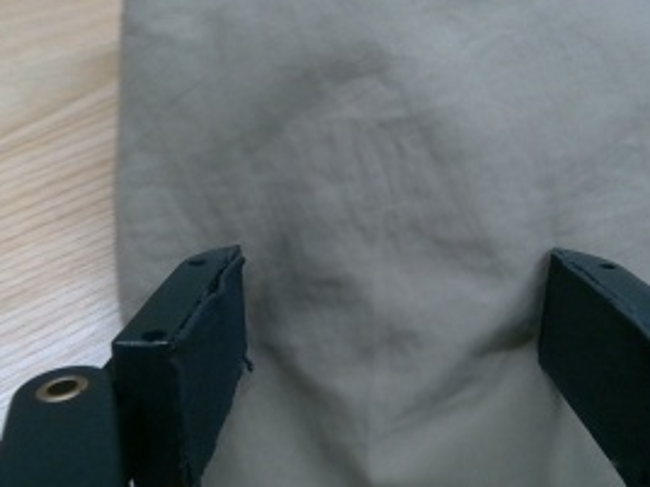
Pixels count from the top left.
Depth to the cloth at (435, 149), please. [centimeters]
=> I'd estimate 10.5 cm.
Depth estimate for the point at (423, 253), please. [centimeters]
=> That's 9.7 cm.
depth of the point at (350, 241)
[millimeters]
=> Estimated at 98 mm.
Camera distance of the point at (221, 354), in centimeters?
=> Its depth is about 8.1 cm.
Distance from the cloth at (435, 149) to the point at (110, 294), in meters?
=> Looks like 0.075 m.
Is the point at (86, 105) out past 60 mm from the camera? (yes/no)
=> Yes.
